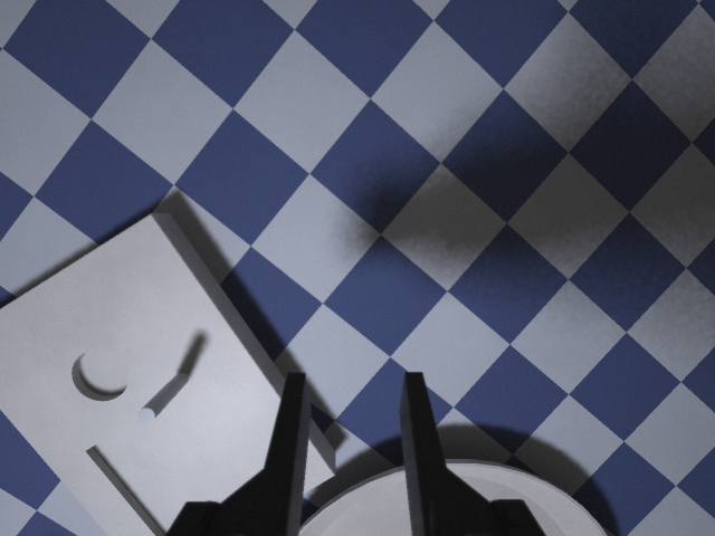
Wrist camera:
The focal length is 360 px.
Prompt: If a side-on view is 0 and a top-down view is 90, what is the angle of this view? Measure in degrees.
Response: roughly 81°

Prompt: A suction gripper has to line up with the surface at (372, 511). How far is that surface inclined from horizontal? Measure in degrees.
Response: roughly 0°

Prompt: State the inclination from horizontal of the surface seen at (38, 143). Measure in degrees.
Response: roughly 0°

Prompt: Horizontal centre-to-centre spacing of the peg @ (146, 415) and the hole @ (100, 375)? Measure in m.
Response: roughly 0.039 m

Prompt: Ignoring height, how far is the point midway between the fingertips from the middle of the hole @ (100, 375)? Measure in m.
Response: roughly 0.123 m

